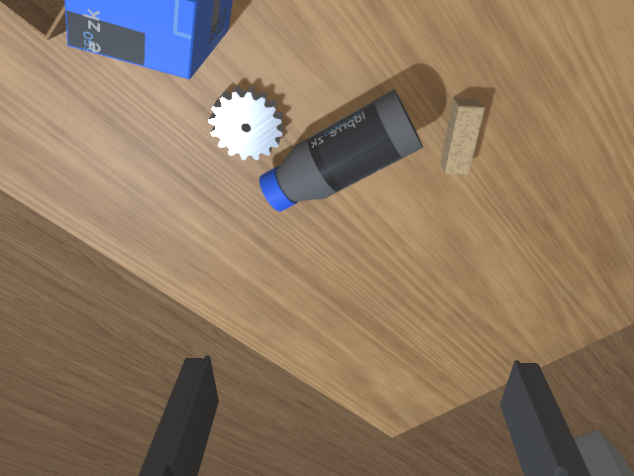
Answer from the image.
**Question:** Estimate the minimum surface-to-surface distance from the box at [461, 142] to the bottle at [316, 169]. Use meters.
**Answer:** 0.022 meters

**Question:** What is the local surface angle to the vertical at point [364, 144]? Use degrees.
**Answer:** 68°

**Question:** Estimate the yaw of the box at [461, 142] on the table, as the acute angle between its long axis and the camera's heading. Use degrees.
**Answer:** 1°

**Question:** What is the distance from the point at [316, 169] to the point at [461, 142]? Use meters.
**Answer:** 0.104 meters

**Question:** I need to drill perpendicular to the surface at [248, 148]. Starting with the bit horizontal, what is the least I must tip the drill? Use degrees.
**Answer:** 90°

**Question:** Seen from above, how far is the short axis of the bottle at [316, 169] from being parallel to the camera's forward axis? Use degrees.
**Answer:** 32°

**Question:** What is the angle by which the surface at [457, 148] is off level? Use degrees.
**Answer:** 1°

